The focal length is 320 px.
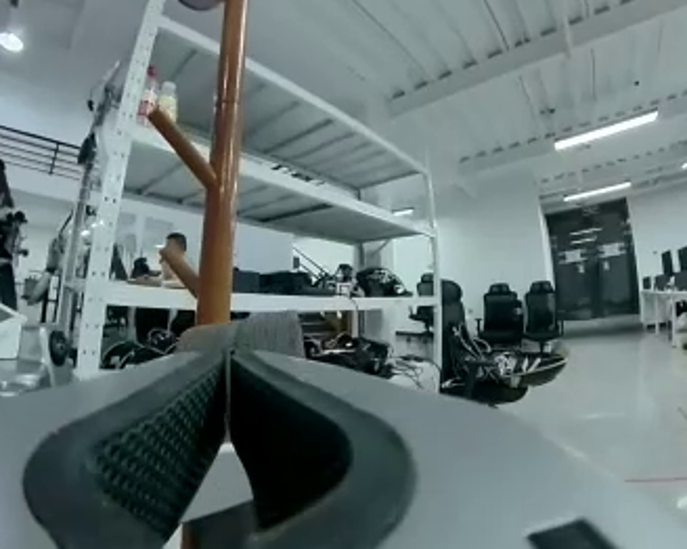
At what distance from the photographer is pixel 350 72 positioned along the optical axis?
2.339m

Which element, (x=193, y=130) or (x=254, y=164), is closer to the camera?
(x=254, y=164)

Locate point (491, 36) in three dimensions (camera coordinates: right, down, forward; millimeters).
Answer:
(1256, -1659, 2030)

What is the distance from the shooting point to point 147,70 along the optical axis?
0.598 meters

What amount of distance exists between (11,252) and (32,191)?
147.85 inches

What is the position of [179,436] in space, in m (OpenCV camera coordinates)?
(-0.041, 0.047, 0.078)

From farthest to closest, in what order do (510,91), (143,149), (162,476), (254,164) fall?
1. (510,91)
2. (254,164)
3. (143,149)
4. (162,476)

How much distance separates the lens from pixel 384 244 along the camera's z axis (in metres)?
2.329

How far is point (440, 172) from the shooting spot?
173.02 inches

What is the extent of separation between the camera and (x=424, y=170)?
2051 millimetres

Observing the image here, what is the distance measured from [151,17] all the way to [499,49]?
2624 millimetres

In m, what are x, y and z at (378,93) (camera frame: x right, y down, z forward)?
(0.403, -1.603, 2.670)

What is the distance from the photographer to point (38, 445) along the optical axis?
4.0 cm

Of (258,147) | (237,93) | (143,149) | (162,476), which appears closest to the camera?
(162,476)

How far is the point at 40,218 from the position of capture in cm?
347.7

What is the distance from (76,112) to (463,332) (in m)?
6.318

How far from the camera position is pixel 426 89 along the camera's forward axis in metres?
2.619

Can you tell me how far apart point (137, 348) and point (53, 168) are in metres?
4.901

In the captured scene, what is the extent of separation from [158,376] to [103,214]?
2.179 ft

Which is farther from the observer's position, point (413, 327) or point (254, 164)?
point (413, 327)

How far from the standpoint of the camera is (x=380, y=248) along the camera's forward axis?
2340mm

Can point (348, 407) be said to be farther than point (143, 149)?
No

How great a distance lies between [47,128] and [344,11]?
205.24 inches
